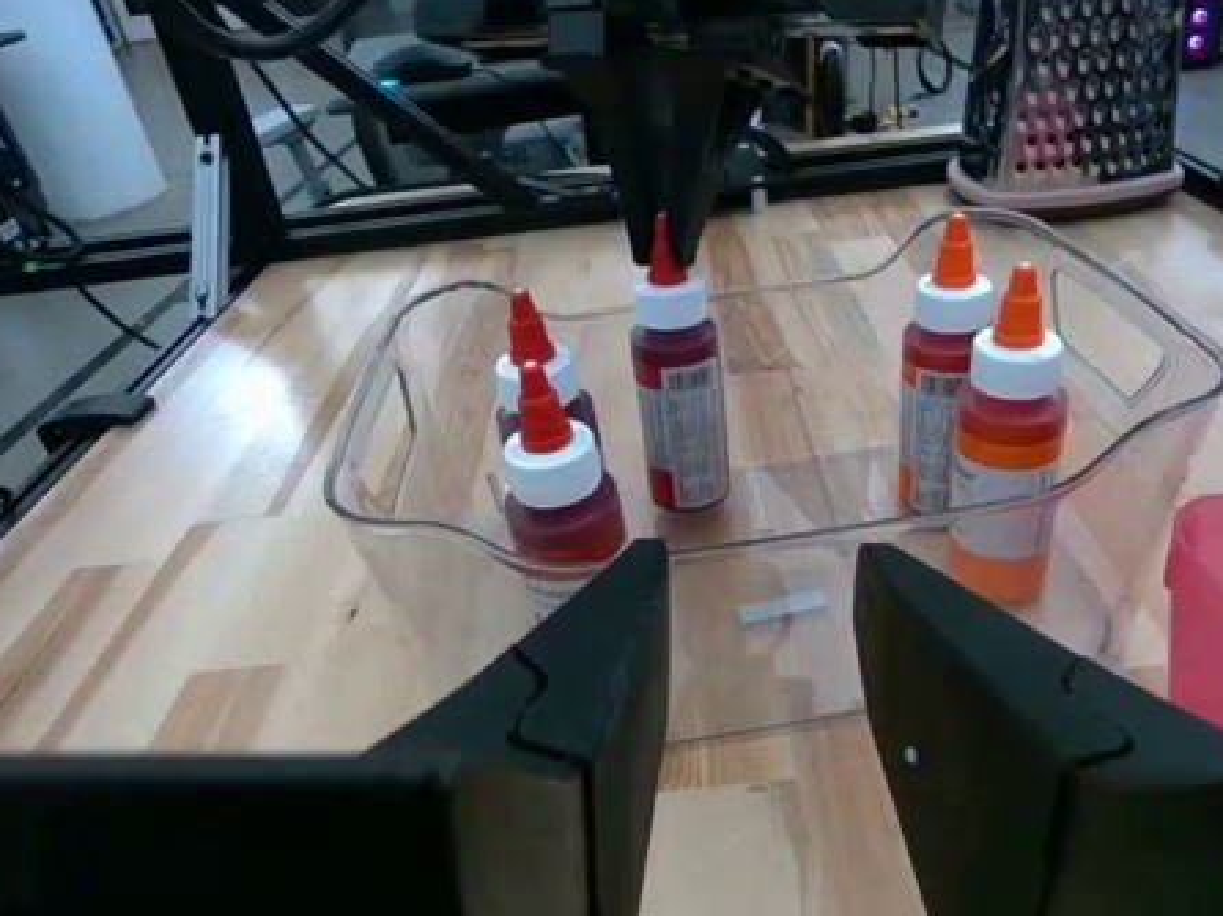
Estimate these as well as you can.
**Measured side to side, is the small red bottle at (675, 357) larger than 2 in?**
No

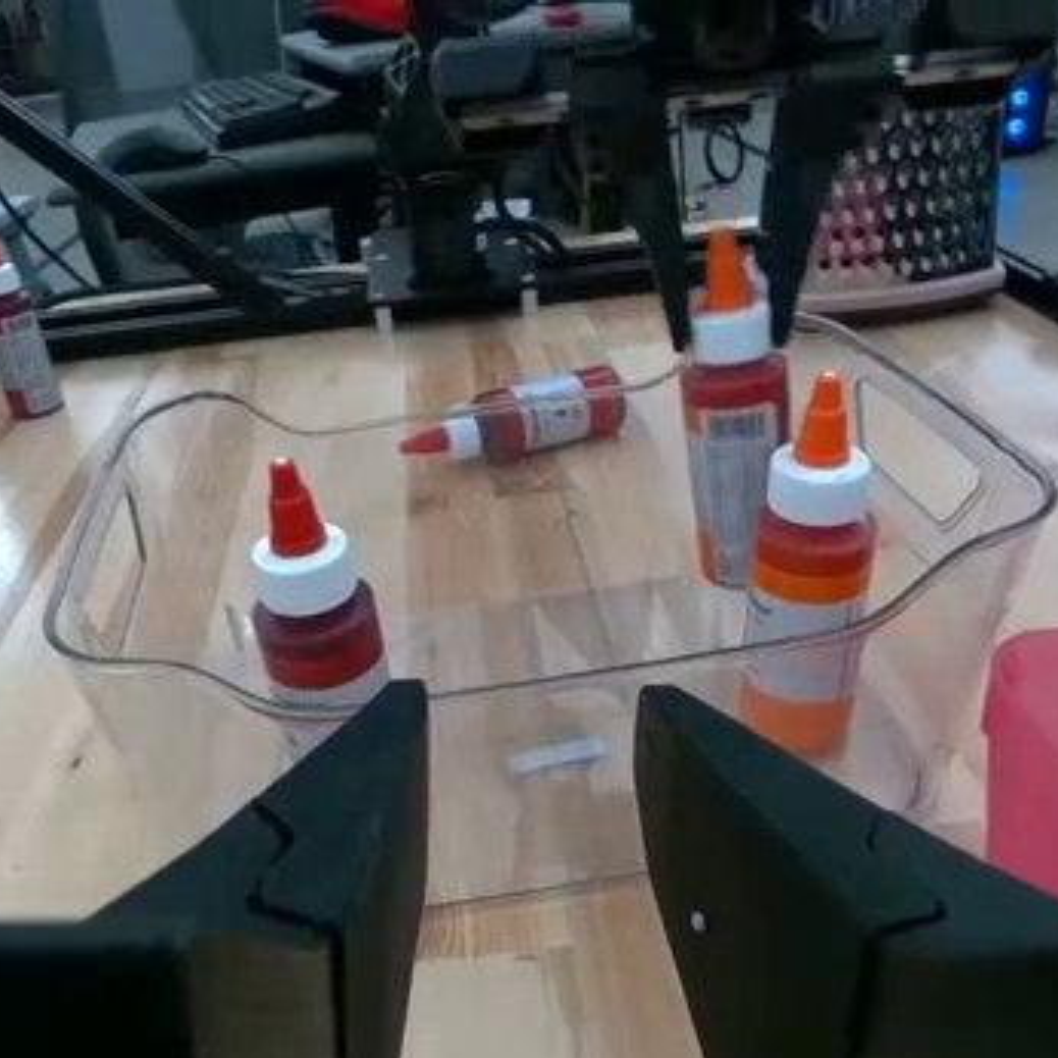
**Measured side to side, is the sauce bottle at (735, 377) larger than 0.57 in?**
Yes

